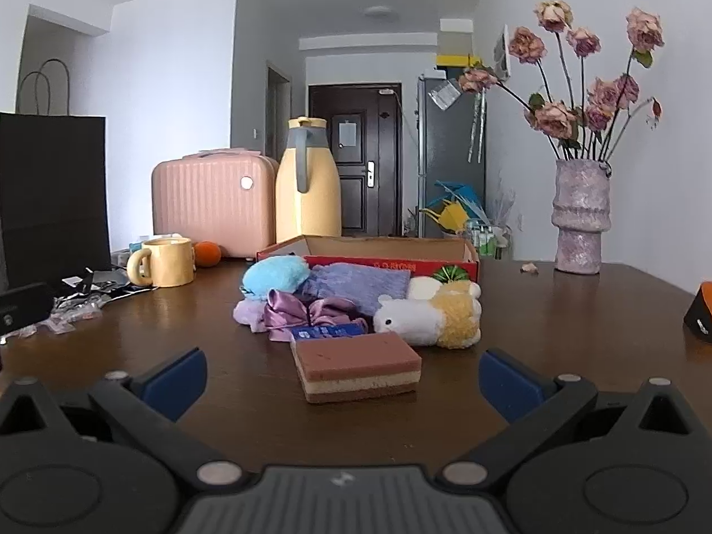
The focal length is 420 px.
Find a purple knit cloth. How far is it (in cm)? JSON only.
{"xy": [359, 285], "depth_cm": 52.3}
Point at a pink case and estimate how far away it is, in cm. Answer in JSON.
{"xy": [213, 202], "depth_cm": 90.6}
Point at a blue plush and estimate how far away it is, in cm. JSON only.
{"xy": [273, 275], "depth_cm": 50.3}
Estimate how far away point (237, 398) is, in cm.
33.6
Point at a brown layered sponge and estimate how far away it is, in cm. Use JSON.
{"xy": [357, 365], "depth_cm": 33.3}
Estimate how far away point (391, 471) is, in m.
0.063
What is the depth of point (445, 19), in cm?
366.2
